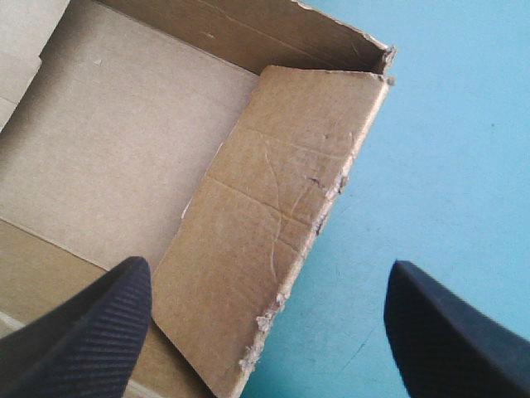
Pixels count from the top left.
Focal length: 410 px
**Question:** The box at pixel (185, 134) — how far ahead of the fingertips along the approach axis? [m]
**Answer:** 0.197 m

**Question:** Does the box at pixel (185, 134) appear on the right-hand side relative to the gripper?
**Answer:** no

